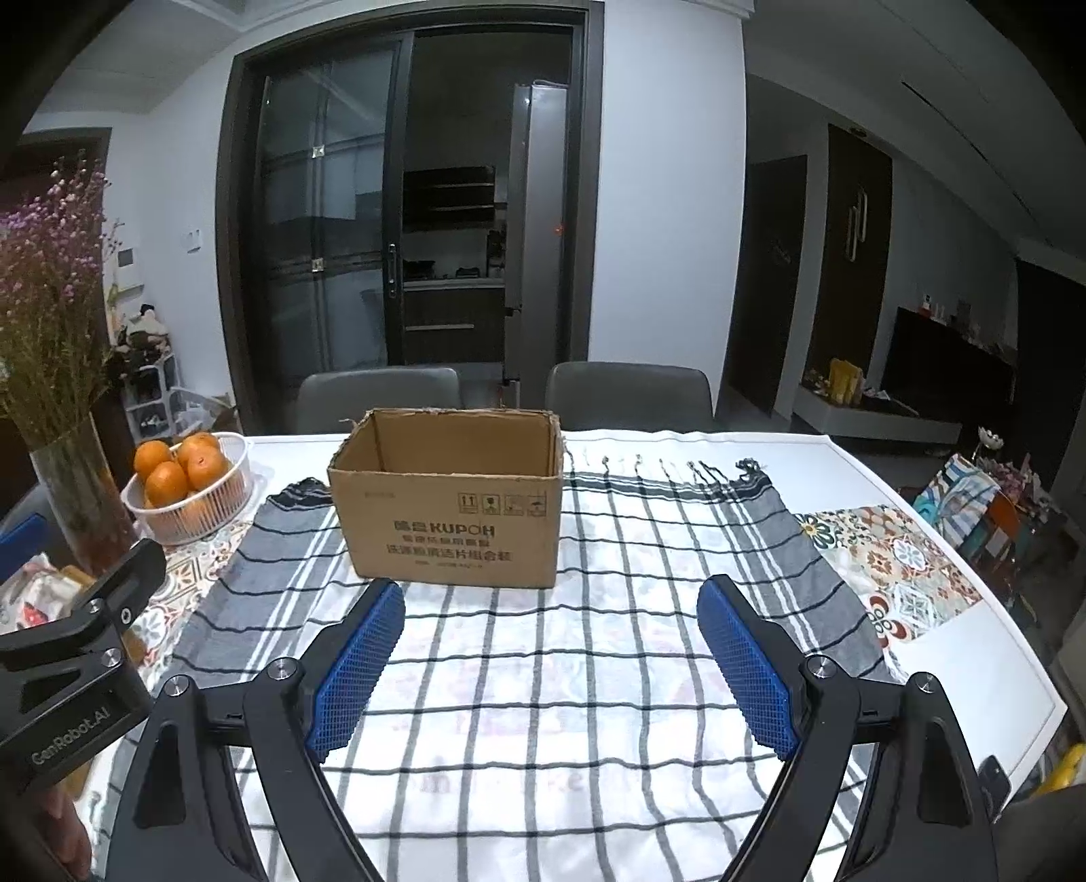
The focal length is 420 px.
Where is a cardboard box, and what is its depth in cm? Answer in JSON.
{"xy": [446, 497], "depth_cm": 38.0}
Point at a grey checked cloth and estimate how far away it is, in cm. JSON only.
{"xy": [563, 733], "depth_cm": 29.9}
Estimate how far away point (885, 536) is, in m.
0.528
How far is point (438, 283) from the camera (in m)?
3.073
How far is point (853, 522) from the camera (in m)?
0.564
